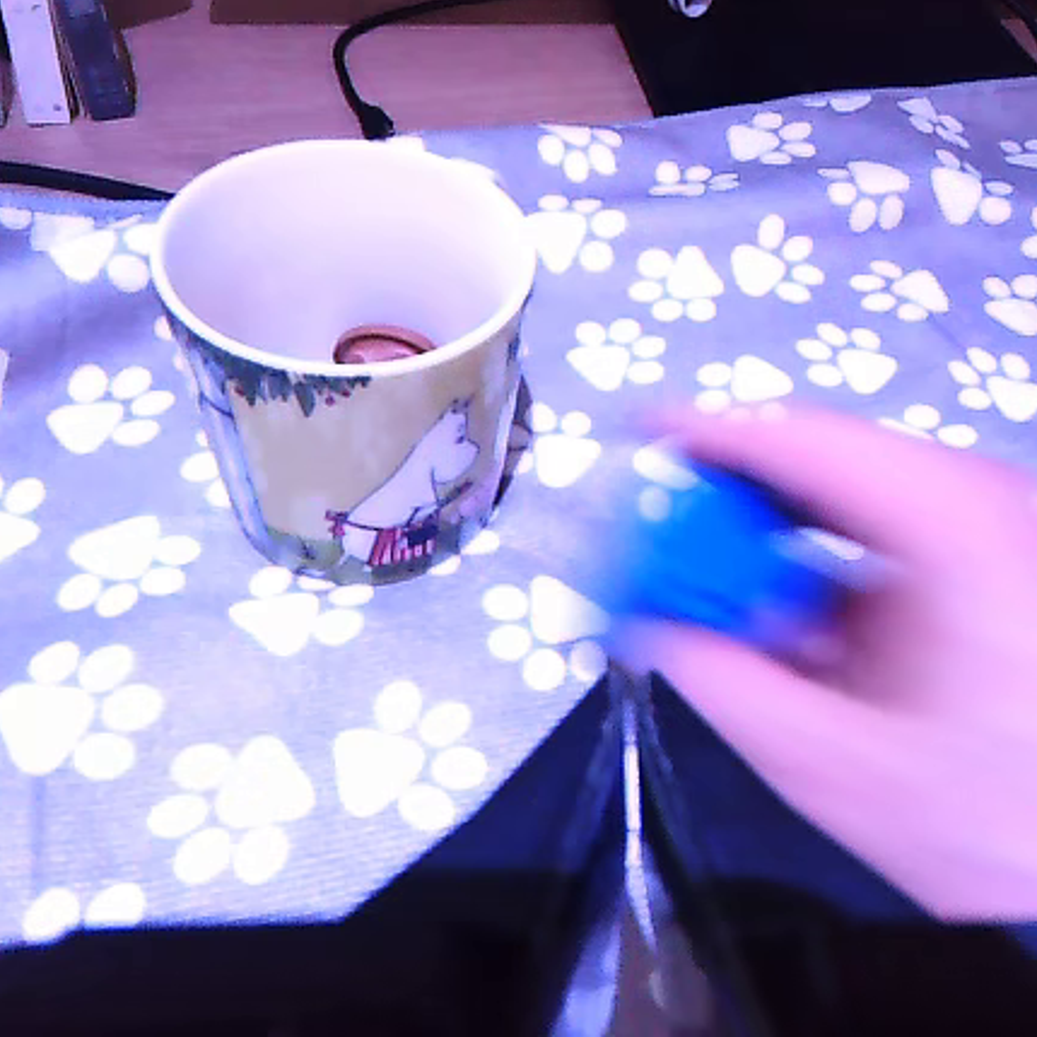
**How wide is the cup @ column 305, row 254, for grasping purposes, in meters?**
0.074 m

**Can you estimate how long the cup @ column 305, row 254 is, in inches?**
4.2 in

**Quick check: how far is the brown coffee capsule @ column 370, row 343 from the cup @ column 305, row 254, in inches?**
1.2 in

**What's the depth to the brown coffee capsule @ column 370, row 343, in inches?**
11.6 in

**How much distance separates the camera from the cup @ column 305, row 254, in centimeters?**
27.8 cm

